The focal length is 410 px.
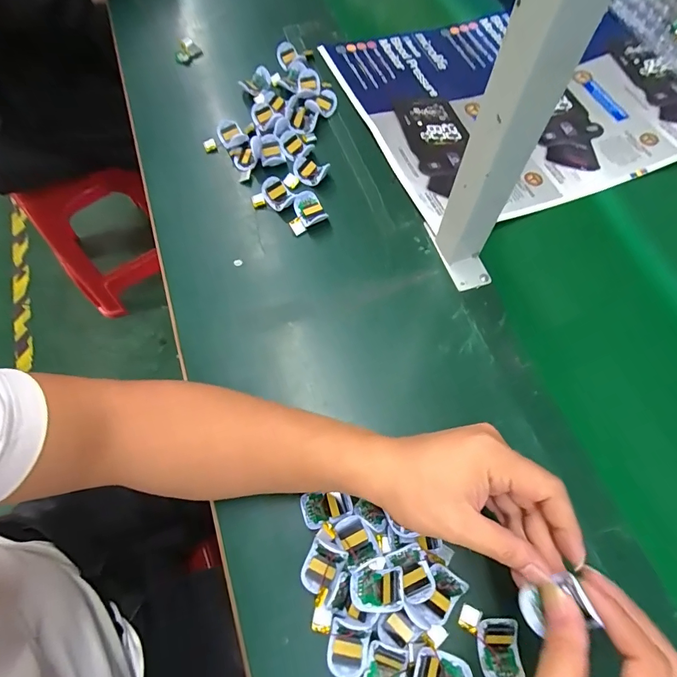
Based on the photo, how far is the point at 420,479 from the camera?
264mm

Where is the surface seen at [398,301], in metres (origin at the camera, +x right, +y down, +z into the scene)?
(0.065, -0.039, 0.443)

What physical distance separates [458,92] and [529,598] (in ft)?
1.980

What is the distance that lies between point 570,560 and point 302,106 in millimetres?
575

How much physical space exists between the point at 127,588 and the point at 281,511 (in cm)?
20.1

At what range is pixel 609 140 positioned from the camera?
0.552m

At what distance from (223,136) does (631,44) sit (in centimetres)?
60.4

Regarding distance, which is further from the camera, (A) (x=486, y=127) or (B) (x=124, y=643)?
(B) (x=124, y=643)

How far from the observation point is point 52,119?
2.647 ft

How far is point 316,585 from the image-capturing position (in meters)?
0.320

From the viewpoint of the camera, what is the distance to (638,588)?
32.0 cm

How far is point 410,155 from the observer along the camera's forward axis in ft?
1.702

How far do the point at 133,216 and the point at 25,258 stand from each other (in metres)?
0.363

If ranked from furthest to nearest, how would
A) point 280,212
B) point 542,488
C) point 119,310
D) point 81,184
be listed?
point 119,310 → point 81,184 → point 280,212 → point 542,488

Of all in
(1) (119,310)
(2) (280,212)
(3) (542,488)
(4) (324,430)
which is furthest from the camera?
(1) (119,310)

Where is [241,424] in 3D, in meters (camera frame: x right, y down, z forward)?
(-0.075, 0.067, 0.312)

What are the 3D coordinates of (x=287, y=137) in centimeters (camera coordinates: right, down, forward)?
(-6.6, -26.0, 54.4)

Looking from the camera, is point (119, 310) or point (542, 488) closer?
point (542, 488)

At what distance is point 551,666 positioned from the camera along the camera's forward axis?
21.8cm

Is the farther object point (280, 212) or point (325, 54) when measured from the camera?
point (325, 54)

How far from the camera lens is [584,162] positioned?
0.536 meters

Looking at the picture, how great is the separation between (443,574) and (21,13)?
2.929 ft

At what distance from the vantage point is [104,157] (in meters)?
0.880
